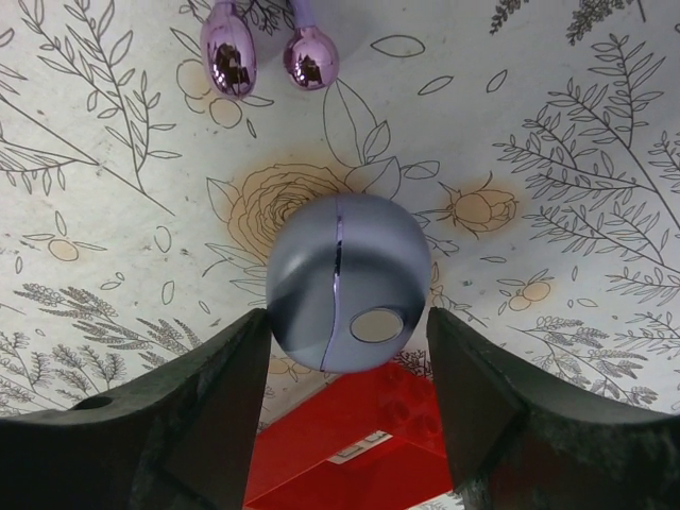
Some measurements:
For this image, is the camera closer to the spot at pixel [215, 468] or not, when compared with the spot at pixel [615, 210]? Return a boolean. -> True
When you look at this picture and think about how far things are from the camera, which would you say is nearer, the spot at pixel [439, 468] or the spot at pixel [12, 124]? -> spot at pixel [12, 124]
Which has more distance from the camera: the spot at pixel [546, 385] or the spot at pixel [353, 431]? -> spot at pixel [353, 431]
